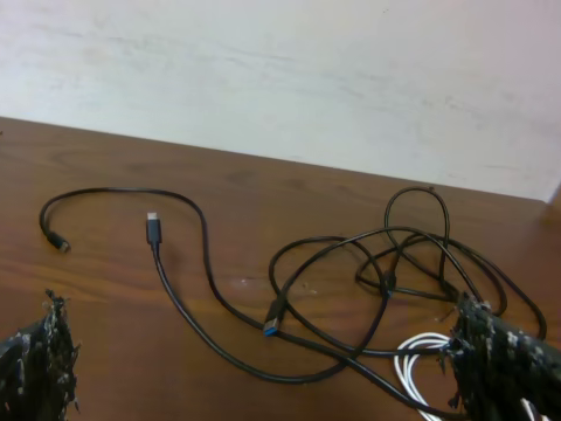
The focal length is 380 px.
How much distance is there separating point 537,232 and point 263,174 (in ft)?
1.360

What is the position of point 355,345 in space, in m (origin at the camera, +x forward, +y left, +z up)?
(0.318, -0.062, -0.111)

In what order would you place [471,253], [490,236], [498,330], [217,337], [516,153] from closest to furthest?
[498,330]
[217,337]
[471,253]
[490,236]
[516,153]

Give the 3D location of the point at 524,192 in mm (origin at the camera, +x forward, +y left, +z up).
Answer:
(686, -423, 32)

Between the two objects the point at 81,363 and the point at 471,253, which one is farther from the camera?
the point at 471,253

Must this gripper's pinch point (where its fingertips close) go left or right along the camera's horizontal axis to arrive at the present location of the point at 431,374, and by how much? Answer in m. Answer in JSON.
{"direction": "right", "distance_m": 0.126}

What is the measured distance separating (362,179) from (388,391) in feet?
1.252

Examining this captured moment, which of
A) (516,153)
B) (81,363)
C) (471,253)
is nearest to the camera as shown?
(81,363)

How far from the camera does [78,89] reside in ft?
1.774

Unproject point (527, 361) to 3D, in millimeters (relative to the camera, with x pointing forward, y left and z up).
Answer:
(73, -45, -28)

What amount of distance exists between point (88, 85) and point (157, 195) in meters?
0.232

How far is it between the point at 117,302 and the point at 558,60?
26.26 inches

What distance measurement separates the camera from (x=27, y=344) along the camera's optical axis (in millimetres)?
76

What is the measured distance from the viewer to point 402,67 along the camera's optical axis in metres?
0.561

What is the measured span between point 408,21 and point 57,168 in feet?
1.661

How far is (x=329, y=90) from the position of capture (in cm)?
57.0

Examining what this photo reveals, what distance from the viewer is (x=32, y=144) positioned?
0.497 metres

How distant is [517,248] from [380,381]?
35.2 cm

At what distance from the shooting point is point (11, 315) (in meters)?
0.269

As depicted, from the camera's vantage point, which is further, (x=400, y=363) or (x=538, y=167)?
(x=538, y=167)

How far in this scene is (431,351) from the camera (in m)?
0.325

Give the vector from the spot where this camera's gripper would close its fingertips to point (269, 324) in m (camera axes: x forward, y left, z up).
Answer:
(0.214, 0.003, -0.058)

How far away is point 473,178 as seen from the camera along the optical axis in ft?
2.183

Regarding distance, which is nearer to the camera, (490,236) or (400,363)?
(400,363)

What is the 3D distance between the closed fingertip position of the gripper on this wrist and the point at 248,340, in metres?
0.214

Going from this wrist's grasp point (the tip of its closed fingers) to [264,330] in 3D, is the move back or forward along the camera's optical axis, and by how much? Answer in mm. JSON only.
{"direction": "forward", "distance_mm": 210}

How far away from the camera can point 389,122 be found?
23.75 inches
